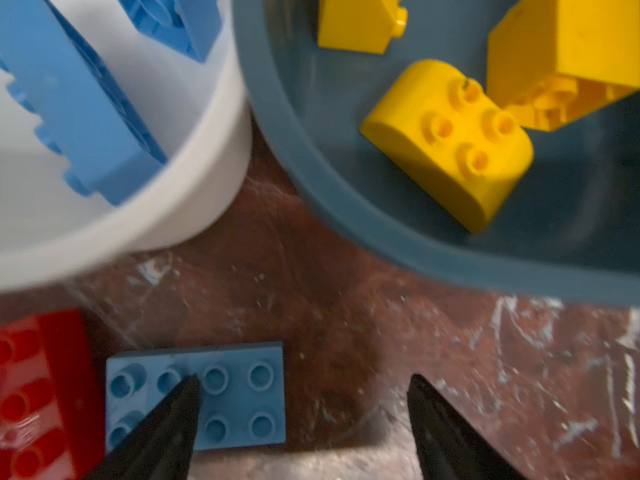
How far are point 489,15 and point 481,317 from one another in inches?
4.99

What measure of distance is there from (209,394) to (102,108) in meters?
0.093

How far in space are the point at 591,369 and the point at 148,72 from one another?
0.730 feet

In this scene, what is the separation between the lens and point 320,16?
10.5cm

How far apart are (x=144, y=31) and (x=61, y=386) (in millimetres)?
128

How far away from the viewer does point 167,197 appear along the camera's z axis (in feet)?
0.149

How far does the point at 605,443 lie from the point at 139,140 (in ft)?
0.698

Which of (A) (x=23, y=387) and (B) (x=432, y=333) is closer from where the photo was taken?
(A) (x=23, y=387)

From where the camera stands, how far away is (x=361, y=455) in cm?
10.9

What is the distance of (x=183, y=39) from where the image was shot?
0.104m

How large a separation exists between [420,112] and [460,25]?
60mm

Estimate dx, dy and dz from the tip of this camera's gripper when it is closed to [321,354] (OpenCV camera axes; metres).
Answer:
(0.007, -0.007, 0.017)

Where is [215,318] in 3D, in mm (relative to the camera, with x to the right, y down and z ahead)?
(-43, 30, 107)

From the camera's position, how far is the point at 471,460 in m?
0.062

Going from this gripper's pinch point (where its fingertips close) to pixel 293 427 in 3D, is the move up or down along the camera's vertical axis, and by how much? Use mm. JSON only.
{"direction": "down", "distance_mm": 19}

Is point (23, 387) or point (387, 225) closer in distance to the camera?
point (387, 225)

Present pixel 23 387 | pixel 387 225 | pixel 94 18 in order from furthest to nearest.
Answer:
pixel 94 18, pixel 23 387, pixel 387 225

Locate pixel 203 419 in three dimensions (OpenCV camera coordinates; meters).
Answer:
(-0.041, 0.059, 0.093)

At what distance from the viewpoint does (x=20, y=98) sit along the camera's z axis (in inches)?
3.01

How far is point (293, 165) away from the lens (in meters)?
0.045

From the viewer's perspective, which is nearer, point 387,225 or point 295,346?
point 387,225

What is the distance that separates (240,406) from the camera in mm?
95

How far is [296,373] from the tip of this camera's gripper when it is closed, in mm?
15

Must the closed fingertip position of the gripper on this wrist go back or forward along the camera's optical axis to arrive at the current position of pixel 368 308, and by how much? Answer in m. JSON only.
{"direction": "forward", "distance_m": 0.021}

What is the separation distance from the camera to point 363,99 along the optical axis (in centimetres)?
11.6

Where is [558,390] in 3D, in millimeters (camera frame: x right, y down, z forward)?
(101, 60, 122)

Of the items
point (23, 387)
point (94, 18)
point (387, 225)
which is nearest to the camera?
point (387, 225)
